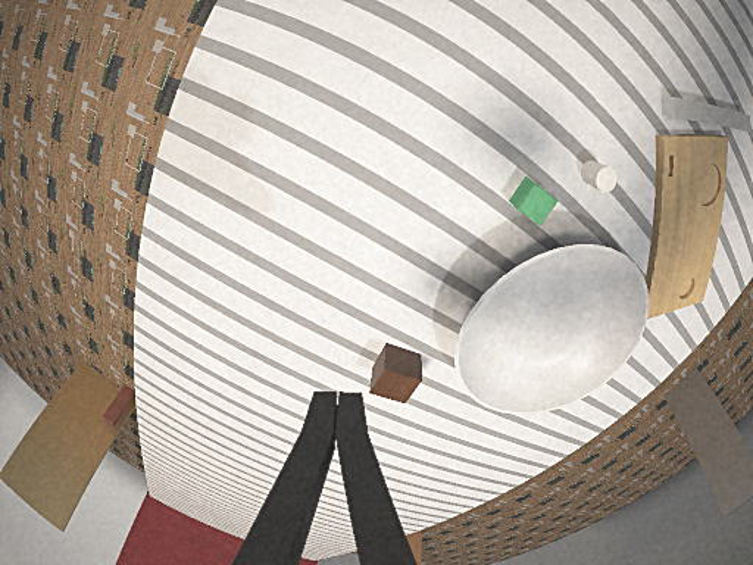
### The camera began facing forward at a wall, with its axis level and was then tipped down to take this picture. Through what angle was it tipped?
59 degrees

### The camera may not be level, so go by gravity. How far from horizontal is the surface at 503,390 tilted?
47 degrees

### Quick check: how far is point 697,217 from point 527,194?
0.17m

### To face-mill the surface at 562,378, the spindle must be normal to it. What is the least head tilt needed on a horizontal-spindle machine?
49 degrees

